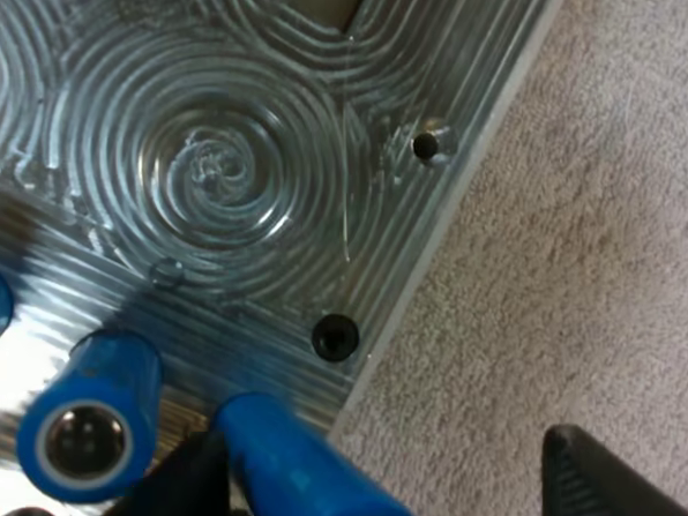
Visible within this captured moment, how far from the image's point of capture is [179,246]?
14.3 centimetres

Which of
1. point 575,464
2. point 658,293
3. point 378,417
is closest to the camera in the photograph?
point 575,464

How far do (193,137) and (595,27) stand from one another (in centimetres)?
14.4

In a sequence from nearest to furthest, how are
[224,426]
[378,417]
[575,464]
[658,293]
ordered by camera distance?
[575,464], [224,426], [378,417], [658,293]

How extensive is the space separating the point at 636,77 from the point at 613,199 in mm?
39

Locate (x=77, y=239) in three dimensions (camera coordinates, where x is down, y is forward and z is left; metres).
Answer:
(-0.004, 0.138, 0.052)

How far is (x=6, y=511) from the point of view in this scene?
13.6 cm

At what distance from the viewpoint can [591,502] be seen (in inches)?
3.68

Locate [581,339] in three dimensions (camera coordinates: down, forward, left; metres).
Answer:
(0.027, 0.230, -0.077)

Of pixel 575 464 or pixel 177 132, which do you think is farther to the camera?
pixel 177 132

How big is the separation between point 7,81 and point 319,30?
6.1 centimetres

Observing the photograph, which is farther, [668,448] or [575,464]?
[668,448]

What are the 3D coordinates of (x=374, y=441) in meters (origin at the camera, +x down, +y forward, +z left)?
(0.056, 0.213, -0.009)

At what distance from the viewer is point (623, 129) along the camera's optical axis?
228 millimetres

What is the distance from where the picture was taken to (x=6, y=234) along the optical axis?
0.135 meters

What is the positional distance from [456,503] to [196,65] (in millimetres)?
155

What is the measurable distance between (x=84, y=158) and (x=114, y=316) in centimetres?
3.1

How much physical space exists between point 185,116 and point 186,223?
21 millimetres

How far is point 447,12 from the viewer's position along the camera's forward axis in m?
0.155

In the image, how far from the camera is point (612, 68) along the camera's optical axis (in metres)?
0.226

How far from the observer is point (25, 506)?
13.7cm

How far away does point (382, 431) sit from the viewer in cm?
21.4

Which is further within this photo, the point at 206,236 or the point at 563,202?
the point at 563,202
